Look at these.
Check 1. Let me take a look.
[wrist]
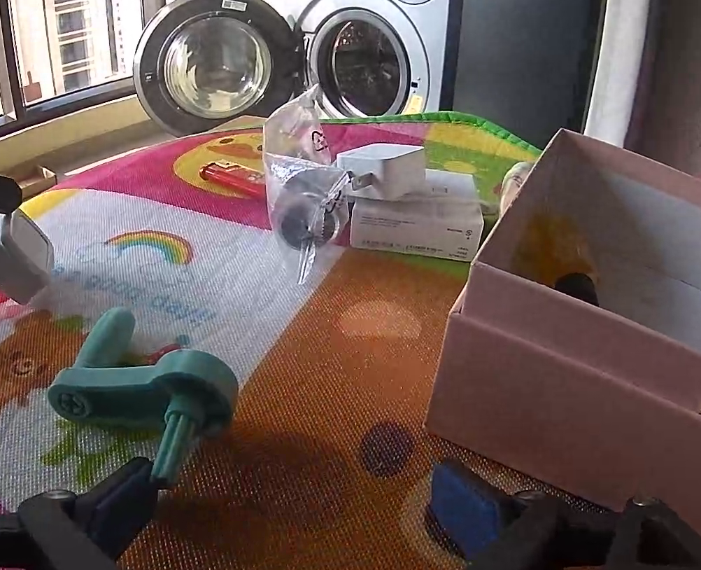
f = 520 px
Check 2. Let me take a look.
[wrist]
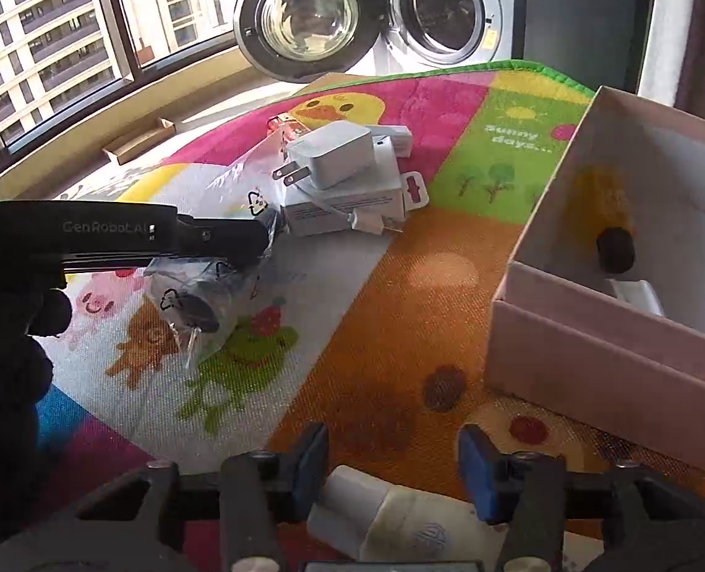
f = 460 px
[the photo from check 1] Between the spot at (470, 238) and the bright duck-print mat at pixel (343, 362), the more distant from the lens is the spot at (470, 238).
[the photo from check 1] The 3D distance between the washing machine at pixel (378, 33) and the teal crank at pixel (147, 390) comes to 1444 millimeters.
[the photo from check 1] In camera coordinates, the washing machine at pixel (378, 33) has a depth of 1376 millimeters.
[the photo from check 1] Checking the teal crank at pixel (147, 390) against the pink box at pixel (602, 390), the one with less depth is the pink box.
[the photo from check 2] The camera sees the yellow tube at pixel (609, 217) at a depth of 218 millimeters.
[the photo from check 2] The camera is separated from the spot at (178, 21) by 1852 millimeters.
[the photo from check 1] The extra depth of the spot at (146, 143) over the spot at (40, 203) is 1716 millimeters.
